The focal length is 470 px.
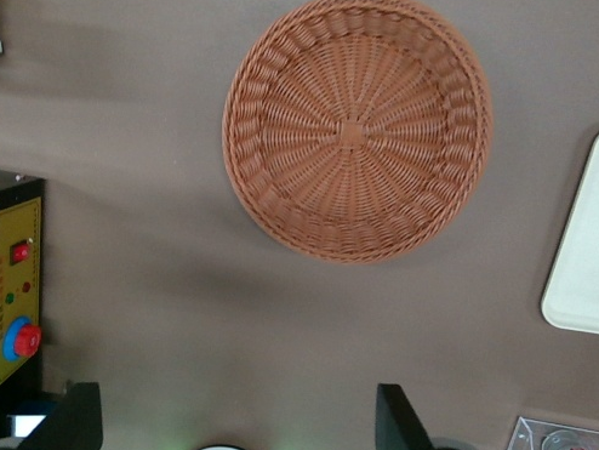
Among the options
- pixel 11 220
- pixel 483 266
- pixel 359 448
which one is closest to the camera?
pixel 11 220

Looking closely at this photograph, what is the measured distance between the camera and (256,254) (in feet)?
2.028

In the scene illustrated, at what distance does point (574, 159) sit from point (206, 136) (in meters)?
0.441

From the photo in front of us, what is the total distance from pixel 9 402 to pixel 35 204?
0.270m

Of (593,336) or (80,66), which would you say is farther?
(593,336)

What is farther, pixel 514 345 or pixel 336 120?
pixel 514 345

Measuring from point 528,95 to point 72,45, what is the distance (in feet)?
1.777

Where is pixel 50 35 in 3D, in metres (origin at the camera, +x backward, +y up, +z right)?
(-0.558, 0.228, -0.301)

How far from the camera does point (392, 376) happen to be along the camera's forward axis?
2.157ft

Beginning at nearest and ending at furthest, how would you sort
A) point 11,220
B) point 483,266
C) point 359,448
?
point 11,220 → point 483,266 → point 359,448

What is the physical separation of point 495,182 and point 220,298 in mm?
382

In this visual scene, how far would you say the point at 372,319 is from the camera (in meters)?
0.636

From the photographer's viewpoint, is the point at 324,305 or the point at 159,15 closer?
the point at 159,15

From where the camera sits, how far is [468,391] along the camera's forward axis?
658mm

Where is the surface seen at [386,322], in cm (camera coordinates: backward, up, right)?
(-63.6, -13.1, 11.6)

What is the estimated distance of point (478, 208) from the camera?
59.2cm

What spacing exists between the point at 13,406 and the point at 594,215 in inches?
31.28

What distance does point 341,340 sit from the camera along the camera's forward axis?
0.646 meters

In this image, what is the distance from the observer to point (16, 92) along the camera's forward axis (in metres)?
0.577

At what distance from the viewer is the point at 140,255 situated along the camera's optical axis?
625mm

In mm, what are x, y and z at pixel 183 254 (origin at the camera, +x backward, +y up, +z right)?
(-622, -39, -155)

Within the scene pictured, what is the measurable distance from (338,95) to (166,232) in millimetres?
280

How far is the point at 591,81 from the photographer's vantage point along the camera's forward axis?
55.1cm
